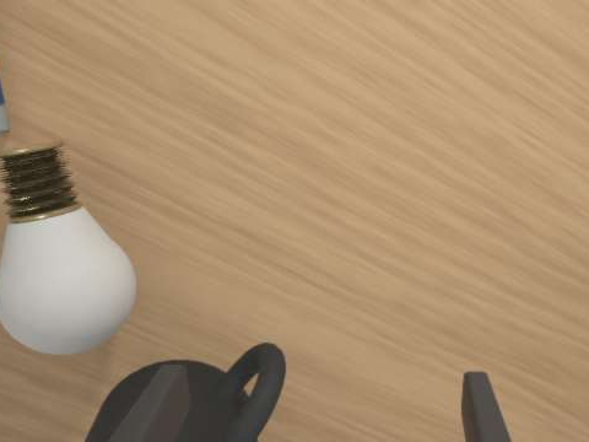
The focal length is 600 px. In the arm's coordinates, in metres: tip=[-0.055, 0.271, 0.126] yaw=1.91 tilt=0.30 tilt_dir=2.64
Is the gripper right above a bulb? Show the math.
Bulb: at (57, 259)
Spot straight below the gripper: (289, 256)
Offset right in the picture ≈ -0.084 m
Offset up in the picture ≈ 0.014 m
Picture right, in the arm's axes = (cos(yaw), sin(yaw)) = (cos(1.91), sin(1.91)) = (-0.333, 0.943)
Picture up, in the arm's axes = (-sin(yaw), cos(yaw)) = (-0.943, -0.333)
Move = offset right · picture right + offset up · picture up = -0.084 · (-0.333, 0.943) + 0.014 · (-0.943, -0.333) = (0.015, -0.084) m
Target = tip + move = (-0.055, 0.271) + (0.015, -0.084) = (-0.040, 0.187) m
Length of the move = √(0.015² + (-0.084)²) = 0.085 m
Lined up (within 0.02 m)? 0.085 ≥ 0.02, so no
